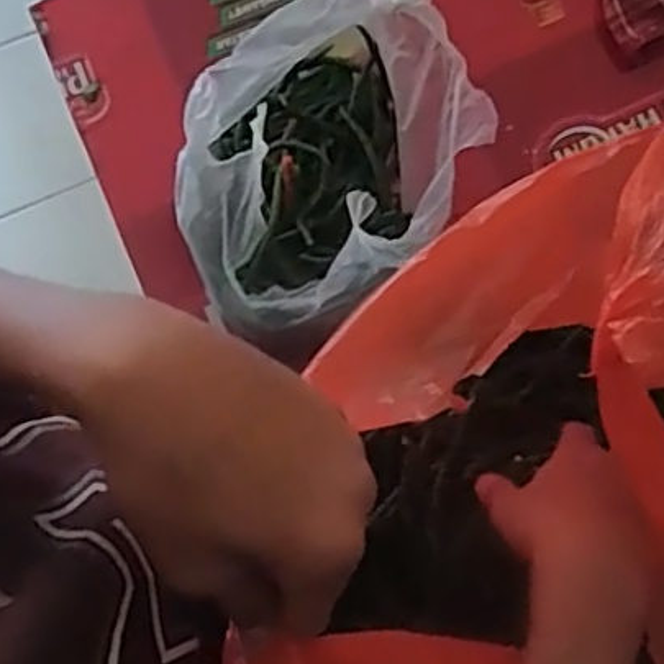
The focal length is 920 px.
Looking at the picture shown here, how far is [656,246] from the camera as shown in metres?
0.338

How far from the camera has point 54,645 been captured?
0.985 feet

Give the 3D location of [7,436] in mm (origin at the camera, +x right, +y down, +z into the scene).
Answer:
(-136, 43, 410)

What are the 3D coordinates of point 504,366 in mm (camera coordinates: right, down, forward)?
(118, 23, 620)

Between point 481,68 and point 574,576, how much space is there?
1.683 feet

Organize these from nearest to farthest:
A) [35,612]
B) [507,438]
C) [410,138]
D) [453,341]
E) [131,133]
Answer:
[35,612], [453,341], [507,438], [410,138], [131,133]

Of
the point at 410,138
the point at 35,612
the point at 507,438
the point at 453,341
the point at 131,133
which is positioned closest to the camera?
the point at 35,612

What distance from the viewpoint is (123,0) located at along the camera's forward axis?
83.3 centimetres

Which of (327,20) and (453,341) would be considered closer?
(453,341)

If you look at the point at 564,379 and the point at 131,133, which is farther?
the point at 131,133

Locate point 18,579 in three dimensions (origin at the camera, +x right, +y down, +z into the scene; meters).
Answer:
(-0.101, 0.080, 0.319)

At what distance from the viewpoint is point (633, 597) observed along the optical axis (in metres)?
0.429

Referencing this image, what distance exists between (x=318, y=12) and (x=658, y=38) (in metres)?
0.325

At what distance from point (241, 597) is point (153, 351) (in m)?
0.096

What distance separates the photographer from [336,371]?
0.415m

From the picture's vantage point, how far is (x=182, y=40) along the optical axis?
854mm

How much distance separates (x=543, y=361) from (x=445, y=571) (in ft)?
0.500

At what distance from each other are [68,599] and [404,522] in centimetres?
31.7

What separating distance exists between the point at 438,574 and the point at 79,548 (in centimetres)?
30.0

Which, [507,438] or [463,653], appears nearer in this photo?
[463,653]

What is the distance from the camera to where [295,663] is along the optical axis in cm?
35.0

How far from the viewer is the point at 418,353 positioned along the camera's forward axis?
422 millimetres

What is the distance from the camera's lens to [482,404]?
61.7cm
